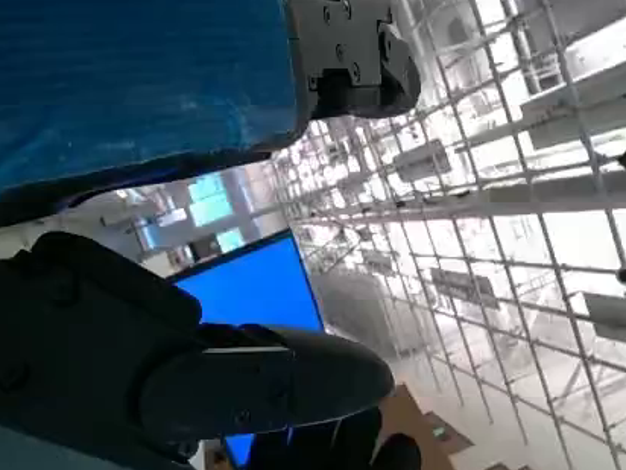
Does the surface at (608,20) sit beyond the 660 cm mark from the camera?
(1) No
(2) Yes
1
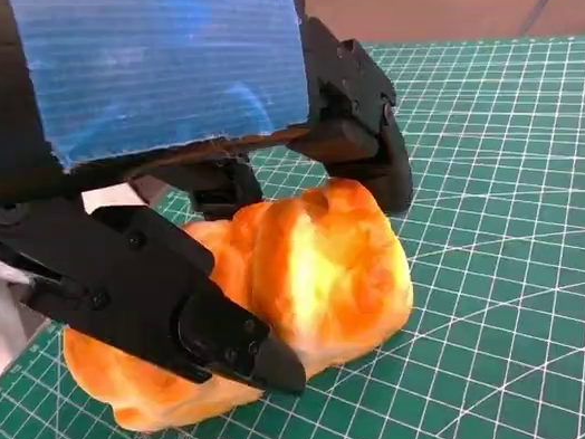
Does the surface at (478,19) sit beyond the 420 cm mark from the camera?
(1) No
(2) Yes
1
